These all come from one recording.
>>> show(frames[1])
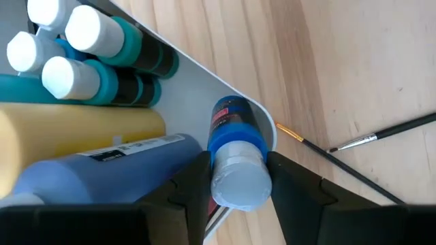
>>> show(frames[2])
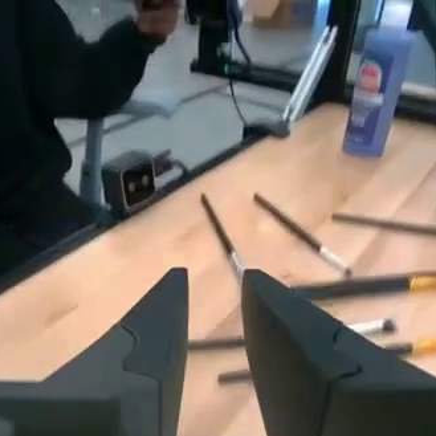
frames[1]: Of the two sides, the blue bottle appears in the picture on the left.
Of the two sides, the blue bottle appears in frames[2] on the right.
